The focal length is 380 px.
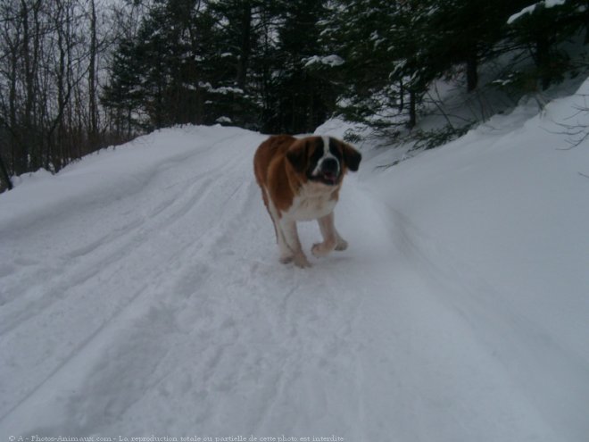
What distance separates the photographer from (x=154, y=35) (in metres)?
15.7

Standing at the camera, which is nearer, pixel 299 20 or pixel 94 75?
pixel 94 75

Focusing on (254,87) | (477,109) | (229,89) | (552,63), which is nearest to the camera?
(552,63)

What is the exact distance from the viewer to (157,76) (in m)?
16.1

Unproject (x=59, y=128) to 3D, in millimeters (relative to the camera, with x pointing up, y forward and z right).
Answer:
(2064, 8367, -5230)

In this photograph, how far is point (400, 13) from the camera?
246 inches

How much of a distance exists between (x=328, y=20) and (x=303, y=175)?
6.63 m

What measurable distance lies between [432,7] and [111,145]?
9.42 m

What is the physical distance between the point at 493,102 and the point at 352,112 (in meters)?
2.55

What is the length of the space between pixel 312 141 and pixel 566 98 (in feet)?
9.05

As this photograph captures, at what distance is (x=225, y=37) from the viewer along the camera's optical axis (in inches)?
862

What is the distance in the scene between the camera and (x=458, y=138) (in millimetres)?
5551

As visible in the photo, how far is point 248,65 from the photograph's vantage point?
76.1ft

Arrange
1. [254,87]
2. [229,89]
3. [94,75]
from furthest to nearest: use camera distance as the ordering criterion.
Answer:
1. [254,87]
2. [229,89]
3. [94,75]

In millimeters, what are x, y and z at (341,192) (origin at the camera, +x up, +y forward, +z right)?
(506, 6668, 830)

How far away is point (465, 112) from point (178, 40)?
46.1ft

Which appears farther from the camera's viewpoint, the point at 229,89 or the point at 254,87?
the point at 254,87

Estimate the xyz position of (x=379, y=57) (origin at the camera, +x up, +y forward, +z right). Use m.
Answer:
(2.92, 6.73, 1.52)

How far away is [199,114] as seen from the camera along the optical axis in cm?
1769

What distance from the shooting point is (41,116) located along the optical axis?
809 cm

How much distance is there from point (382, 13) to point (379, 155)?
8.43 ft

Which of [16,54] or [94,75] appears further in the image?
[94,75]

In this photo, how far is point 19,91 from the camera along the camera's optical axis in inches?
299
